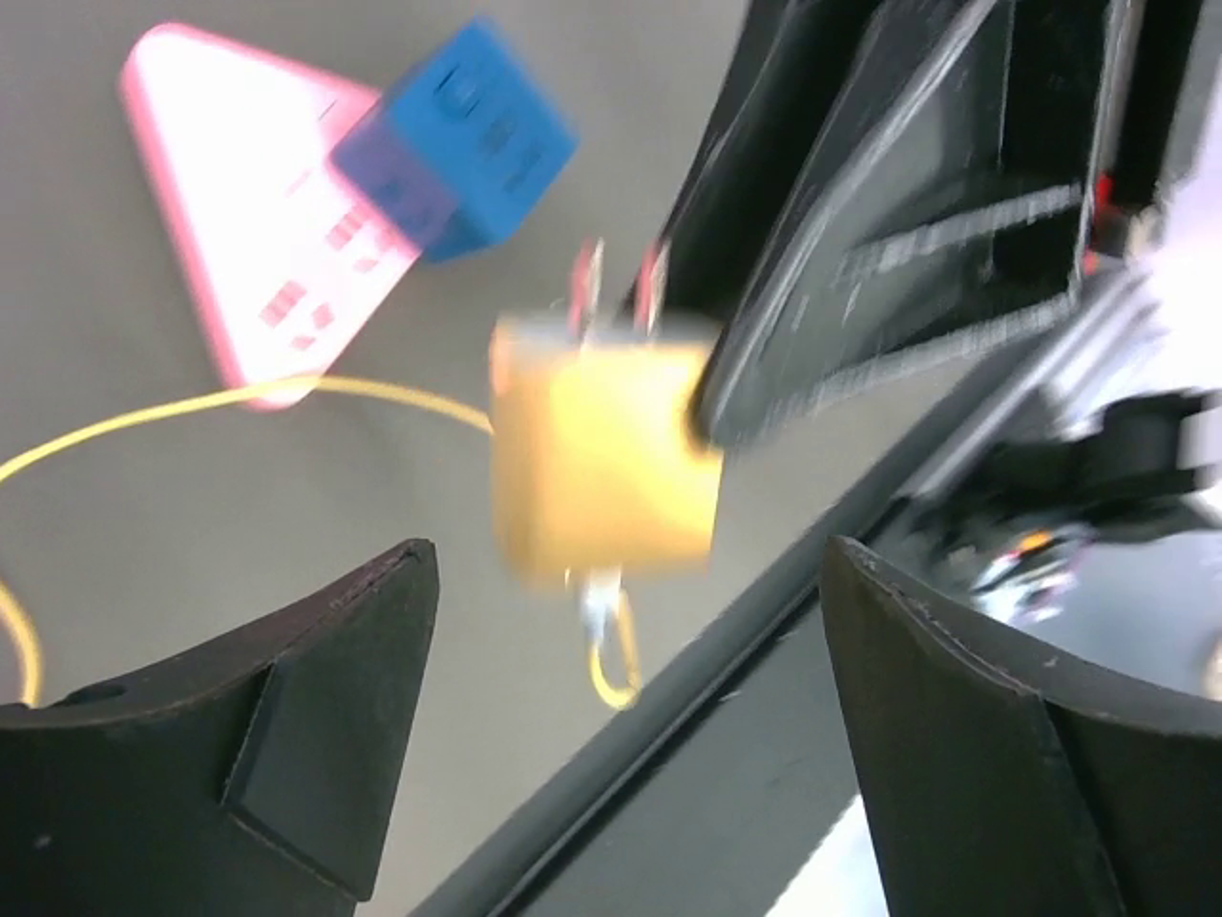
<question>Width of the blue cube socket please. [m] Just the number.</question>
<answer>0.076</answer>
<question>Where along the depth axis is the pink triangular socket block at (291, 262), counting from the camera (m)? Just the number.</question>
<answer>0.283</answer>
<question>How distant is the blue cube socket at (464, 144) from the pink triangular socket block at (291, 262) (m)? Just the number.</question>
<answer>0.082</answer>
